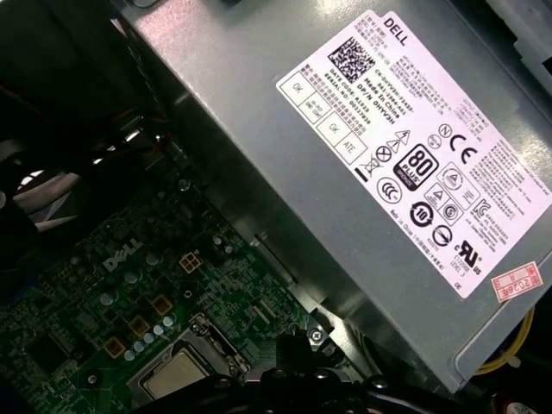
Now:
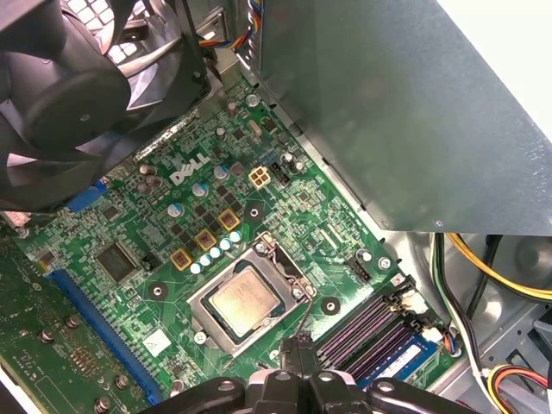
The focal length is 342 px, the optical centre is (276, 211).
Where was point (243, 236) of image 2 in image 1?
[178, 318]
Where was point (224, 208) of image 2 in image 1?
[158, 292]
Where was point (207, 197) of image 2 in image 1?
[141, 281]
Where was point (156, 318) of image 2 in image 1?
[91, 407]
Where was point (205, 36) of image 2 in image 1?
[129, 137]
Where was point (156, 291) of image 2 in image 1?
[91, 379]
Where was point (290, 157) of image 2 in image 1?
[219, 241]
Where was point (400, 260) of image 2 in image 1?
[332, 328]
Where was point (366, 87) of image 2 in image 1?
[261, 213]
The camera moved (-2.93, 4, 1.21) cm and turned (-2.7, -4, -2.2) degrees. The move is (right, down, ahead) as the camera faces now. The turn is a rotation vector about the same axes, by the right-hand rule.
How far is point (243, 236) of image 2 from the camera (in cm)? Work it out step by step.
Same point in image 1: (178, 318)
Lens distortion: small
Corrected for the turn = (178, 318) rotated by (2.7, 4, 2.2) degrees = (201, 296)
Shift in y = 296 - 236 = 60 px
Pixels from centre = 296 - 211 = 85 px
Depth = (focal length * move down - pixels from centre * move ahead) / shift = (342 * 4 - 85 * 1.21) / 60 = (1368 - 102.85) / 60 = 1265.15 / 60 = 21.1 cm
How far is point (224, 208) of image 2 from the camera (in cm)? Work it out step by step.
Same point in image 1: (158, 292)
Lens distortion: small
Corrected for the turn = (158, 292) rotated by (2.7, 4, 2.2) degrees = (183, 270)
Shift in y = 270 - 208 = 62 px
Pixels from centre = 270 - 211 = 59 px
Depth = (focal length * move down - pixels from centre * move ahead) / shift = (342 * 4 - 59 * 1.21) / 62 = (1368 - 71.39) / 62 = 1296.61 / 62 = 20.9 cm
